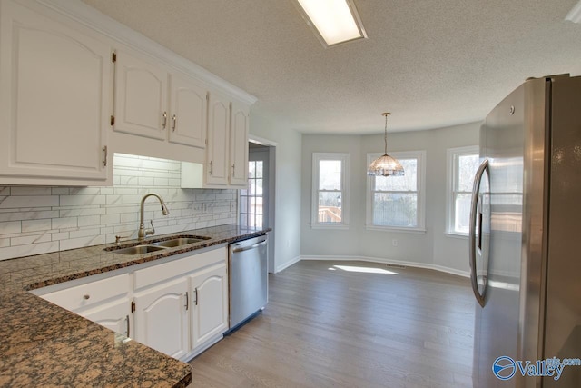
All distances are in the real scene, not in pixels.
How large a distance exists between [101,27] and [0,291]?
5.28 ft

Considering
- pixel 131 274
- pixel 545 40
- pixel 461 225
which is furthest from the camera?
pixel 461 225

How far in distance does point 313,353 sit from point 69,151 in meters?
2.32

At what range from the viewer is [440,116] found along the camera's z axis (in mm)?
4137

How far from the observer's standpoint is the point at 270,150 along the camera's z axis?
15.0 feet

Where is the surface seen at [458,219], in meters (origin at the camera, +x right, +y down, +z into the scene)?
(2.85, 0.43, 4.70)

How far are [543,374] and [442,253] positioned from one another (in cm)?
430

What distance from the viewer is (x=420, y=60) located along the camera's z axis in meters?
2.37

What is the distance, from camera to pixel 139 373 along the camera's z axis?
0.63 meters

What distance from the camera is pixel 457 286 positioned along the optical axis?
405 centimetres

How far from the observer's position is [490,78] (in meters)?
2.73

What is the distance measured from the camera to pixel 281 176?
4.75m

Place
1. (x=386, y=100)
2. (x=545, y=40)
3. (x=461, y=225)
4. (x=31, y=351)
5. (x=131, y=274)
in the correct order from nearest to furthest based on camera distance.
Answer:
(x=31, y=351) → (x=131, y=274) → (x=545, y=40) → (x=386, y=100) → (x=461, y=225)

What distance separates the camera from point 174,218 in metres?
2.78

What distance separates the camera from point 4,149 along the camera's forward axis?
1.40 metres

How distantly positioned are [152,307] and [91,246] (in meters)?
0.69

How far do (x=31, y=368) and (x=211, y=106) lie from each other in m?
2.44

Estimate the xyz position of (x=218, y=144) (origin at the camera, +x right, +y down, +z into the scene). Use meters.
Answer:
(-0.73, -0.51, 2.82)

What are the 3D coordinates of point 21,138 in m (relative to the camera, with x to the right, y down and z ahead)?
(-1.41, -0.29, 1.46)

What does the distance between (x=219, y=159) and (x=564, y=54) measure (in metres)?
3.10

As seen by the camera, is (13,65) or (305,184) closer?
(13,65)

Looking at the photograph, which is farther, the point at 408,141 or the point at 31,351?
the point at 408,141

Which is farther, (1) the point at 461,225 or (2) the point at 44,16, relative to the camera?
(1) the point at 461,225
